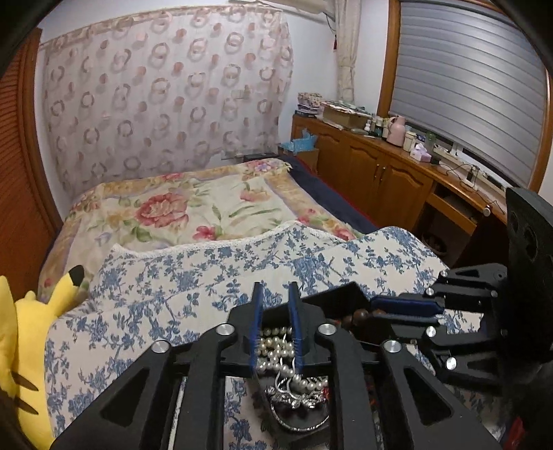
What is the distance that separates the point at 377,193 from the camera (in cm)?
138.9

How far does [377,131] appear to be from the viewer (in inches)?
59.01

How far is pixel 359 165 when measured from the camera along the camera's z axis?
145.3 cm

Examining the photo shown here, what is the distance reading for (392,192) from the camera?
126.6cm

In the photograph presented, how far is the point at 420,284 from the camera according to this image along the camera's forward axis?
28.5cm

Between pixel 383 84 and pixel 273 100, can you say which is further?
pixel 273 100

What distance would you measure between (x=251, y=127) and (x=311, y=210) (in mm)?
1334

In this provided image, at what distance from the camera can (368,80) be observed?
1461 mm

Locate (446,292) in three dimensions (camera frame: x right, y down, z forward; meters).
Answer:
(0.129, 0.043, 0.119)

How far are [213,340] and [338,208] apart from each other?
986 mm

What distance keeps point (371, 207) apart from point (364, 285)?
135.5 centimetres

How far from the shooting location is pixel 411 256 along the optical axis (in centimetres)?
33.8

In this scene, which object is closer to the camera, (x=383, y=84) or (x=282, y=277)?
(x=282, y=277)

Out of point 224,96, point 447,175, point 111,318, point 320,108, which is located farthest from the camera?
point 320,108

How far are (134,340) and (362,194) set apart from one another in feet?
5.317

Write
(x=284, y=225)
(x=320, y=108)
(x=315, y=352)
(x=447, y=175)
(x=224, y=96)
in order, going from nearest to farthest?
(x=315, y=352), (x=284, y=225), (x=447, y=175), (x=224, y=96), (x=320, y=108)

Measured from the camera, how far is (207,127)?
5.404 feet

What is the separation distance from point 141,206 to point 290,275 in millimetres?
905

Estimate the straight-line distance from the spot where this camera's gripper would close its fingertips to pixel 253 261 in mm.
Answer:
529

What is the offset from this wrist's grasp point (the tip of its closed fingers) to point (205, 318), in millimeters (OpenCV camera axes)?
(-82, 60, 92)

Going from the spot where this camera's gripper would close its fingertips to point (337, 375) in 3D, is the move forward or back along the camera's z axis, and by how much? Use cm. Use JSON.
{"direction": "back", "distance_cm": 7.5}

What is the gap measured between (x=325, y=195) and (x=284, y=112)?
1343 millimetres

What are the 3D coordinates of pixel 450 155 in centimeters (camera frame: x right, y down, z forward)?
(129.6, -59.2, 110.4)

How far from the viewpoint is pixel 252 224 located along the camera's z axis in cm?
83.1

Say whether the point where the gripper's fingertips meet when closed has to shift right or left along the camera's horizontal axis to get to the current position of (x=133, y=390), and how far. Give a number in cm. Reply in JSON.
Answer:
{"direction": "left", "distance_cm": 4.4}

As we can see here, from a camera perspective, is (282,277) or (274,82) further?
(274,82)

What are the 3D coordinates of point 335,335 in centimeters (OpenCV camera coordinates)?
(2.3, 3.9, 7.5)
